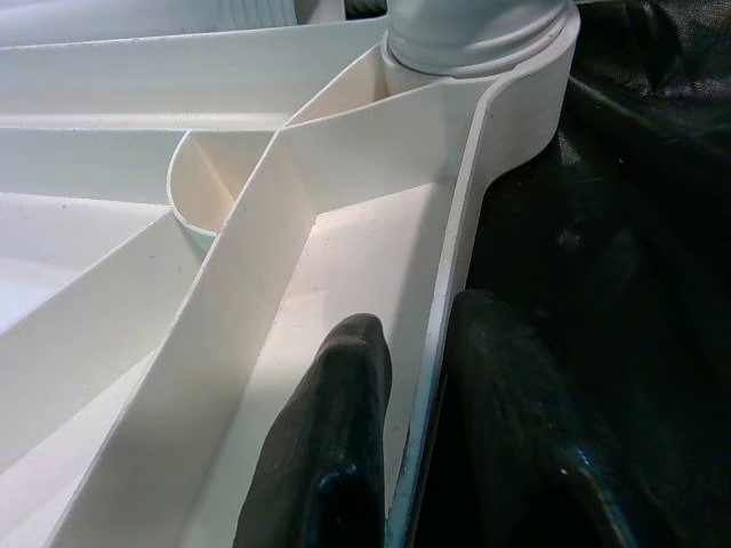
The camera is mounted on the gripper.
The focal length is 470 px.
The distance between the lens and the surface at (398, 166) is 5.7 inches.
The distance between the lens and the surface at (408, 292) is 5.4 inches.
The distance between the lens and the surface at (452, 101) is 4.9 inches.
The distance between the lens and the surface at (201, 407) is 4.5 inches.
The distance between the lens and the surface at (642, 200) is 5.1 inches.
